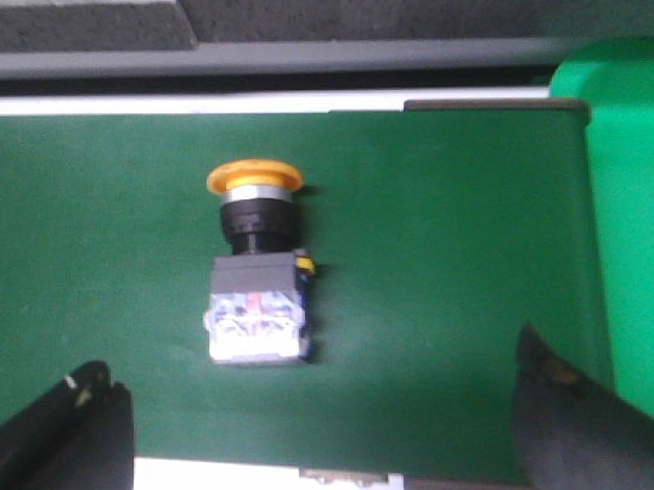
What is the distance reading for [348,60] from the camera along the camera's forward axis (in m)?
0.305

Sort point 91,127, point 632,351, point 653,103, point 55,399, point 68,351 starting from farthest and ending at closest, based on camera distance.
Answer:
1. point 653,103
2. point 632,351
3. point 91,127
4. point 68,351
5. point 55,399

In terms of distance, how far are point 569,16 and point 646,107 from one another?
0.086 m

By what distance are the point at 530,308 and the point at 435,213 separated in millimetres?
52

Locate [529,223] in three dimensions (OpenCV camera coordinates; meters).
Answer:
(0.081, -0.009, 0.245)

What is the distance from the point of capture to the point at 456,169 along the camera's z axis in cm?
25.4

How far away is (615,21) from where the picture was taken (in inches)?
10.76

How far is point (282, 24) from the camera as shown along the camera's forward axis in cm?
28.3

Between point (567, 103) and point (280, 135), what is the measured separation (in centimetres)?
12.3

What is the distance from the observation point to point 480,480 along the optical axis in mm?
218

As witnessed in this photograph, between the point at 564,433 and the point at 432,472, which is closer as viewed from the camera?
the point at 564,433

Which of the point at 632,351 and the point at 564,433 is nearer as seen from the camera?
the point at 564,433

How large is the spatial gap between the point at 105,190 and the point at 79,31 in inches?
3.40

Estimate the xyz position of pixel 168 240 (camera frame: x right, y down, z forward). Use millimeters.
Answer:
(-68, -2, 253)

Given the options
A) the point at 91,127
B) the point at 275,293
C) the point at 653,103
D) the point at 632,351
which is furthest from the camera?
the point at 653,103

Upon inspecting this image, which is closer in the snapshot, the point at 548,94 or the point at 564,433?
the point at 564,433

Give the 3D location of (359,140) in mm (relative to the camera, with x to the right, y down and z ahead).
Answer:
(14, -45, 260)

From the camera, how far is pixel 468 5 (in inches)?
10.51

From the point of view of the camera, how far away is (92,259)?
0.253 m

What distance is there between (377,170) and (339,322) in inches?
2.64

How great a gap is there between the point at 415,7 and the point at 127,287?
176mm

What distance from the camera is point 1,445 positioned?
0.081 m

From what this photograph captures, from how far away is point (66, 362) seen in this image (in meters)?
0.241
